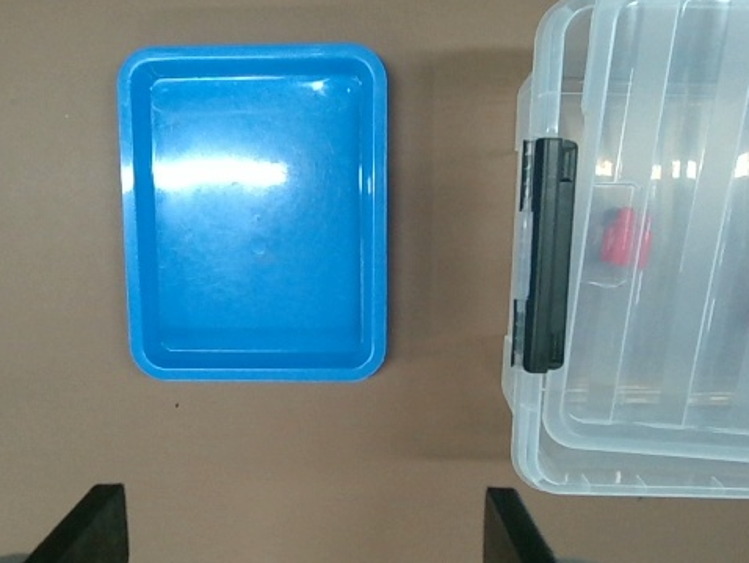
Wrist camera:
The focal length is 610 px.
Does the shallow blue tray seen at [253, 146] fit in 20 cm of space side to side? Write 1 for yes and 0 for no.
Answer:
0
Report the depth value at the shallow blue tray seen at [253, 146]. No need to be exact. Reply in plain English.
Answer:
From the viewpoint of this photo, the shallow blue tray seen at [253, 146] is 24 in away.
